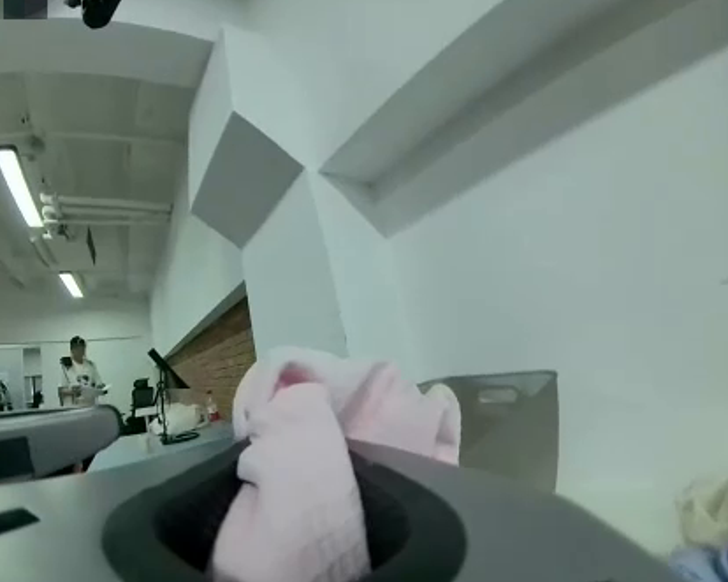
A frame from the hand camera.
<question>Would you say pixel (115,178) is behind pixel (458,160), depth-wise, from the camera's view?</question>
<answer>Yes.</answer>
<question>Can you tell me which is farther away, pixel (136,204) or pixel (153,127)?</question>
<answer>Pixel (136,204).</answer>
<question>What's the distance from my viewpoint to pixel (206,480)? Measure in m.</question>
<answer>Around 0.05 m.</answer>
